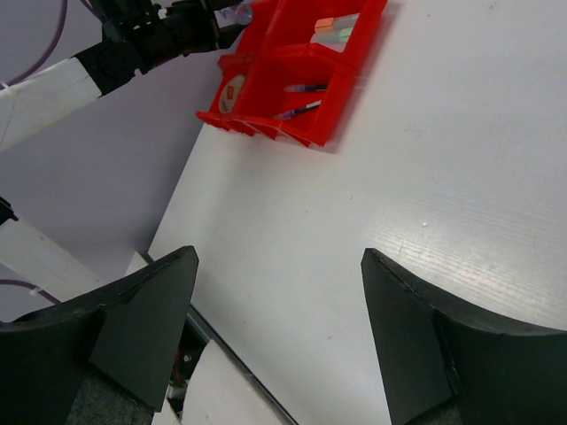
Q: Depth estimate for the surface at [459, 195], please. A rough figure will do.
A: 37 centimetres.
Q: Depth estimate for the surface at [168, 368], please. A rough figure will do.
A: 12 centimetres.
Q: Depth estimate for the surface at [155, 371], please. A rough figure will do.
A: 10 centimetres.
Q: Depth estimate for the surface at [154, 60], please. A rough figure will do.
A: 50 centimetres.
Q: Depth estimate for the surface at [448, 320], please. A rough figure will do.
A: 7 centimetres.
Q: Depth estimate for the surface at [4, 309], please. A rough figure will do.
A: 71 centimetres.
